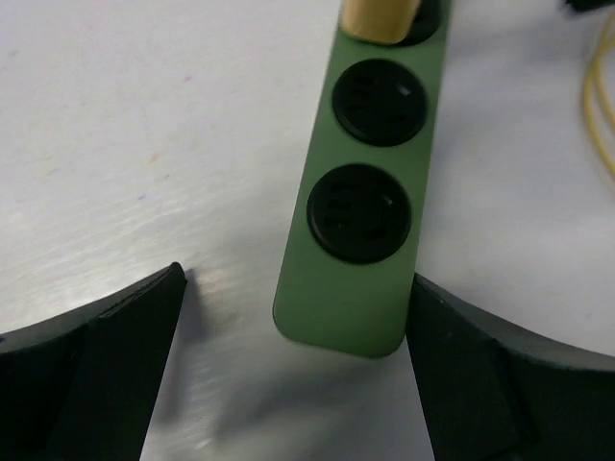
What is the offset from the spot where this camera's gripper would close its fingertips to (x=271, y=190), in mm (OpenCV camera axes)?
(-9, -36, 15)

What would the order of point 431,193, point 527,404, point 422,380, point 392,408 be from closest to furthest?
point 527,404 → point 422,380 → point 392,408 → point 431,193

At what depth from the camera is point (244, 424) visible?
143 millimetres

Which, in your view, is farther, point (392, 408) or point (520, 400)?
point (392, 408)

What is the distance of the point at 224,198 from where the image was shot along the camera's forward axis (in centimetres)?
16.3

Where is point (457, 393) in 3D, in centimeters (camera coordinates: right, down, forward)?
(3.8, 4.0, 9.3)

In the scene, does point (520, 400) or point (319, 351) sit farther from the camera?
point (319, 351)

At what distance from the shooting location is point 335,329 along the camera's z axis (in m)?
0.12

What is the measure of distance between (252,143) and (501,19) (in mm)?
143

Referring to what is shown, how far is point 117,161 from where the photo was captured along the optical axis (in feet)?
0.54

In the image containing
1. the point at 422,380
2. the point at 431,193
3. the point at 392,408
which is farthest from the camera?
the point at 431,193

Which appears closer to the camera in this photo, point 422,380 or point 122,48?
point 422,380

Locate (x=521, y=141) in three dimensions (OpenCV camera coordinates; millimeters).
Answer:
(101, -43, 175)

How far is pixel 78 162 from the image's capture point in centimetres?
16.4

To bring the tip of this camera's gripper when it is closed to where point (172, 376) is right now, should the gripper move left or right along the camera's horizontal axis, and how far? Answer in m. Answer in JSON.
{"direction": "left", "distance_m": 0.046}

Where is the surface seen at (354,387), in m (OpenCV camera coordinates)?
(0.019, 0.061, 0.147)

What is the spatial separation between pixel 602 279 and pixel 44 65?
10.64 inches

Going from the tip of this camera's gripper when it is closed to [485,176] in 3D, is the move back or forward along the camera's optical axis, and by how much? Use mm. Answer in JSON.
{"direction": "forward", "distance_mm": 21}

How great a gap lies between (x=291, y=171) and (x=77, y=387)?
0.373 feet

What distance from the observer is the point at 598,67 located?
185mm

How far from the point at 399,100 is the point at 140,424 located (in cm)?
14.1

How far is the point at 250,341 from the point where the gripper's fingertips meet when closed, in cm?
3.0

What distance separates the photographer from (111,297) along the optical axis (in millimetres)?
109

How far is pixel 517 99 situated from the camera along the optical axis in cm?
18.0

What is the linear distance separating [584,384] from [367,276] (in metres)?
0.08

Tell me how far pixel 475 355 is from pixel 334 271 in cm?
5.5

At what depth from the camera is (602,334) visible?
156 mm
